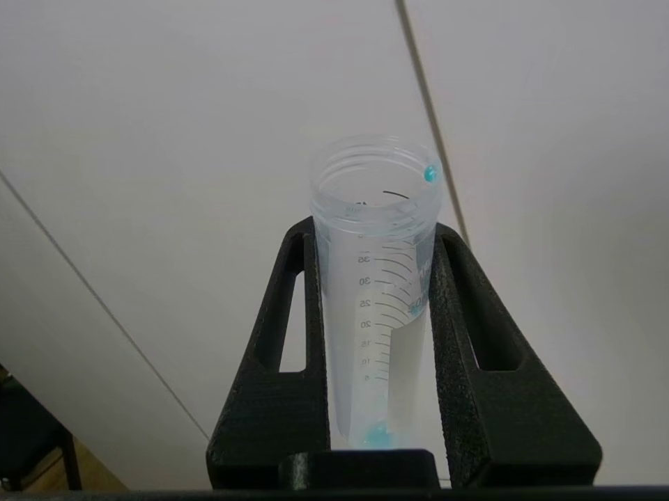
The depth of the point at (414, 92) is 257 mm.
In this image, the depth of the point at (104, 329) is roughly 563 mm.
The estimated depth of the point at (655, 67) from the camera is 214 mm.
The camera depth at the point at (192, 428) is 661 mm.
Between the point at (129, 261) and the point at (139, 368), the one closer to the camera is the point at (129, 261).
The z-distance from the camera to the point at (651, 363) is 334 mm.
The vector from the point at (139, 368) to the point at (129, 261) has a length of 210 mm.
